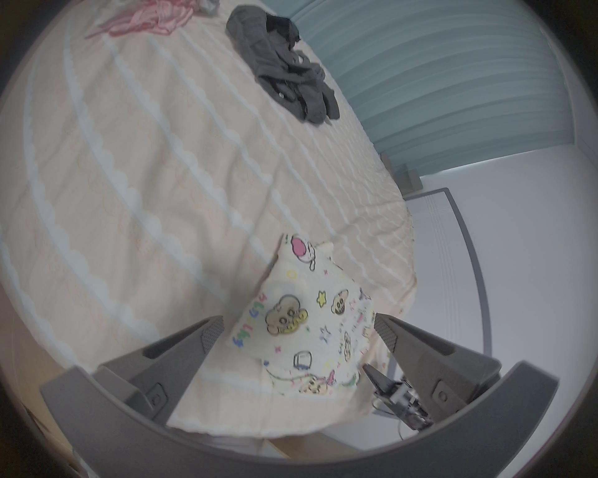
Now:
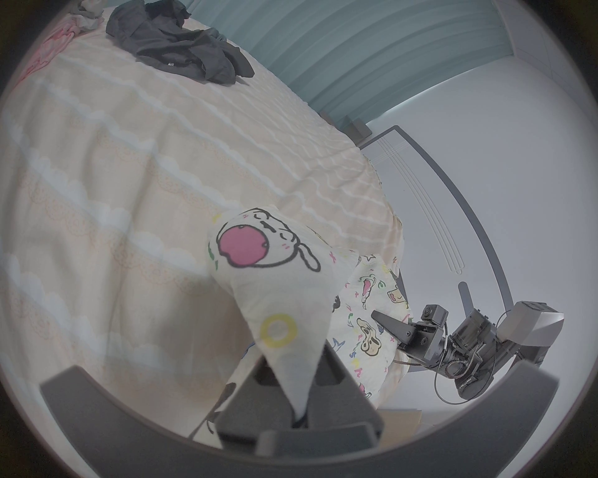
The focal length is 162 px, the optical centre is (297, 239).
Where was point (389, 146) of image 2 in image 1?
[434, 206]
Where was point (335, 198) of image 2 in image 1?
[368, 244]
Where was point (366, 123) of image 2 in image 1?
[420, 176]
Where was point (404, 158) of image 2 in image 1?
[443, 222]
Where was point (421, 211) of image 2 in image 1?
[440, 276]
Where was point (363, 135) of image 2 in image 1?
[414, 187]
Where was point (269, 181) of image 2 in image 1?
[328, 222]
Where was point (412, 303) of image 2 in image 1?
hidden
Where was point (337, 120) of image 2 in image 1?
[395, 165]
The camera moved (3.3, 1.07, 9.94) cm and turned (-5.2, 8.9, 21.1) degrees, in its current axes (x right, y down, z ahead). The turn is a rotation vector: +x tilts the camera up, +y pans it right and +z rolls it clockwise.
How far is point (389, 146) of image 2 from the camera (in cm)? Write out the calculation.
Match in image 1: (434, 206)
Lens distortion: too large to triangulate
Estimated depth: about 95.4 cm
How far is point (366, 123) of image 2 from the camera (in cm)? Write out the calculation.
Match in image 1: (420, 176)
Lens distortion: too large to triangulate
Estimated depth: about 124.2 cm
